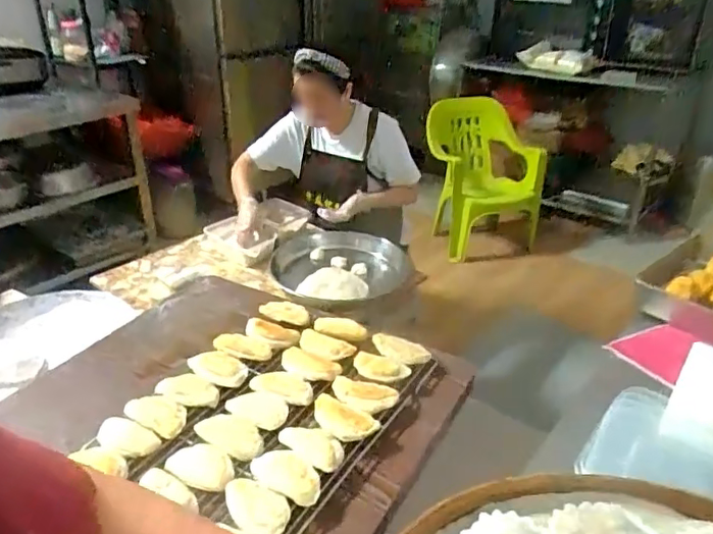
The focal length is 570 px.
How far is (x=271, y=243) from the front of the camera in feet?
5.514

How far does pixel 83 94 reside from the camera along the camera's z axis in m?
2.577

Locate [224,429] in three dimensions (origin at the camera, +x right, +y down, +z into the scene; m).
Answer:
(-0.181, 0.223, 0.776)

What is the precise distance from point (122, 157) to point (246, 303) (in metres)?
1.815

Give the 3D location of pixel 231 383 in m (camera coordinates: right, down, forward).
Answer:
(-0.191, 0.177, 0.856)

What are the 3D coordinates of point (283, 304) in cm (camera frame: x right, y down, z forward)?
(-13.3, 6.7, 102.4)

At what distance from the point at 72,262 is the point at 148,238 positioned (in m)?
0.356

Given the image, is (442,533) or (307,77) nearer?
(442,533)

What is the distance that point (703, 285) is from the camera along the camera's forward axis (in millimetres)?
1045

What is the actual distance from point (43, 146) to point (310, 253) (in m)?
1.447

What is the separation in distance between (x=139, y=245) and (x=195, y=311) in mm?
1737

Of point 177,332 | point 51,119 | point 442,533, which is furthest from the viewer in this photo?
point 51,119

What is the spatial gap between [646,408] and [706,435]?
72mm

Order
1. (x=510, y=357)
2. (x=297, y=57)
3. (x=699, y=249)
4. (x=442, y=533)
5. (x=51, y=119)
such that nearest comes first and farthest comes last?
(x=442, y=533) < (x=699, y=249) < (x=297, y=57) < (x=510, y=357) < (x=51, y=119)

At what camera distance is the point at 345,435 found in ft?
2.518

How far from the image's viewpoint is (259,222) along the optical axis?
1.743 meters

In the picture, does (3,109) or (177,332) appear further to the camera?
(3,109)

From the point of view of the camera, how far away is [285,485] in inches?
27.00

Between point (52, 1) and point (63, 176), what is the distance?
0.749m

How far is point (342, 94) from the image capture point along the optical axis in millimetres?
1716

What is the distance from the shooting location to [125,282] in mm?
1594

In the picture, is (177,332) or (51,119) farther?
(51,119)

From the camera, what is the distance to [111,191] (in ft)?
8.307
